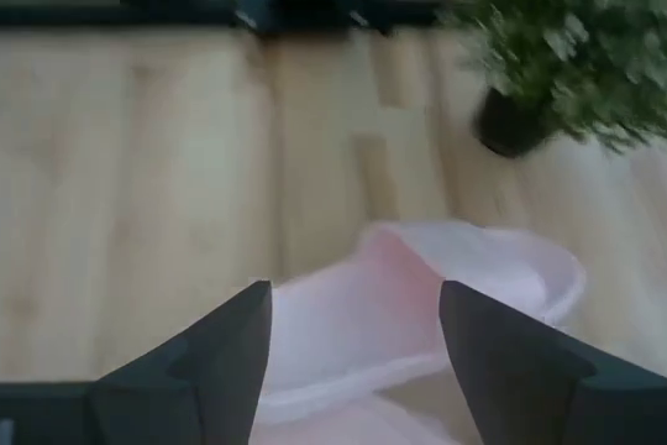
**Question:** Relative to my fingertips, how far to the side is the potted plant at pixel 603,67 in centimeters? Roughly is fine. Reply in plain English.
**Answer:** 13 cm right, more or less.

**Question:** How much do I need to move up or down, in my own frame, to center the gripper on the potted plant at pixel 603,67 in centimeters? Roughly is fine. Reply in plain English.
**Answer:** A correction of 6 cm up.

**Question:** How far in front of the end effector tip, along its axis, is the potted plant at pixel 603,67 in centimeters? Roughly is fine. Reply in plain English.
**Answer:** Close to 13 cm.

